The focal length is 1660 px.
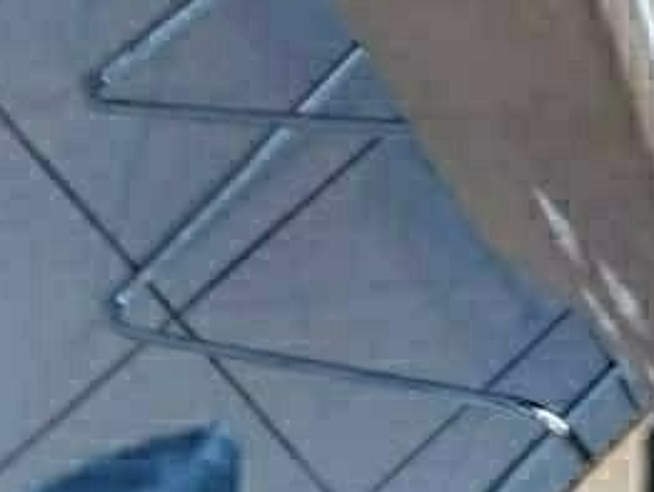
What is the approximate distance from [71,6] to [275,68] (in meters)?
0.152

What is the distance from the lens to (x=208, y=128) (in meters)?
1.198

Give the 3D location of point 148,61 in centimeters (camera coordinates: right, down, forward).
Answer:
(-12.0, -12.5, 116.2)

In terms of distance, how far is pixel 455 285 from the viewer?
1.362m

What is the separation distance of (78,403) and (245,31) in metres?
0.306

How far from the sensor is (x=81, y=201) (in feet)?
3.880

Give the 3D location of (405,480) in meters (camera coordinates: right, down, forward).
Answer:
(0.068, 0.203, 1.427)

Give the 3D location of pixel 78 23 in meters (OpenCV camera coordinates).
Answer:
(-0.162, -0.145, 1.130)

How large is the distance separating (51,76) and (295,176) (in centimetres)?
19.7

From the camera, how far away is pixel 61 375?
1236 mm

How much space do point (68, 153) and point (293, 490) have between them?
375 millimetres

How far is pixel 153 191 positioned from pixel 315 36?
160 millimetres

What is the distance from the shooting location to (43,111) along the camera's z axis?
44.97 inches

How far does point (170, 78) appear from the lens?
1172mm

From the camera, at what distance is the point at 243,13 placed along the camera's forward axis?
1174mm

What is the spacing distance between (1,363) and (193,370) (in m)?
0.152

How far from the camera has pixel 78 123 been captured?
45.57 inches

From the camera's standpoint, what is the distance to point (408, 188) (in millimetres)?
1300
